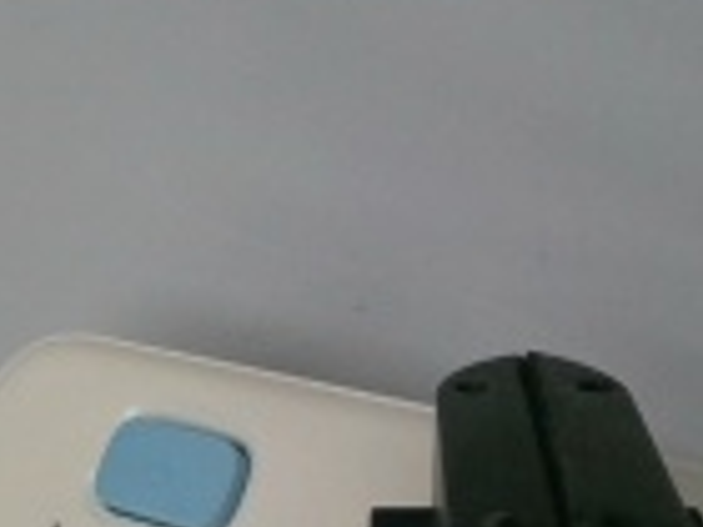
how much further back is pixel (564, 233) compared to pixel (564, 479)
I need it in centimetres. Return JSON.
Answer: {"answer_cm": 7.8}
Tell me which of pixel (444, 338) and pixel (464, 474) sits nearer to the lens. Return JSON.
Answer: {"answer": "pixel (464, 474)"}
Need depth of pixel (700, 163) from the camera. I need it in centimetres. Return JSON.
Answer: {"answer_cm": 15.4}
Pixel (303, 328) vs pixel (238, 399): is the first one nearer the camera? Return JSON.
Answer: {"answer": false}
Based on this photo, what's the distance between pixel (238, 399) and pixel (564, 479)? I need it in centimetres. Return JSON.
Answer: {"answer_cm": 5.7}
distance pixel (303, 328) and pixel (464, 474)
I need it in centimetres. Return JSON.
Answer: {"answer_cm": 8.4}
